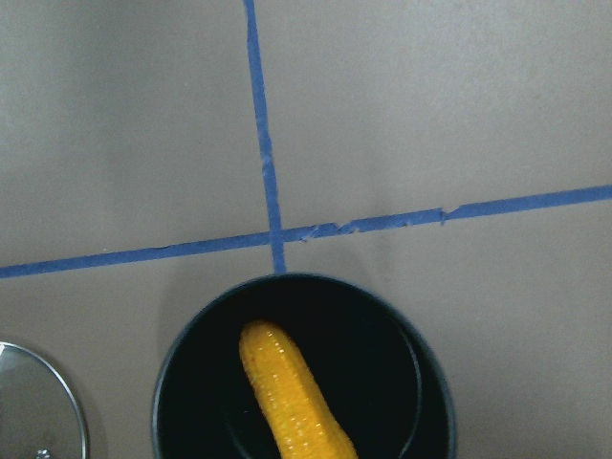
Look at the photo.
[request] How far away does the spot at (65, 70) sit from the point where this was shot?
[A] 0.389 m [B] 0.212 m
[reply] [A]
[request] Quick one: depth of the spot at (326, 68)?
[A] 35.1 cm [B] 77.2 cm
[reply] [A]
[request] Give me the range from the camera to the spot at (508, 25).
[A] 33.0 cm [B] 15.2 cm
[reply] [A]
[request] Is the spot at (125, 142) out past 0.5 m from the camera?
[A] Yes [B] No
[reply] [B]
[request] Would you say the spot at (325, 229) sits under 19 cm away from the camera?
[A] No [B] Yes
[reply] [A]
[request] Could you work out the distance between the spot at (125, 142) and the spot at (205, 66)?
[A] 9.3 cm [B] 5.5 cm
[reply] [A]
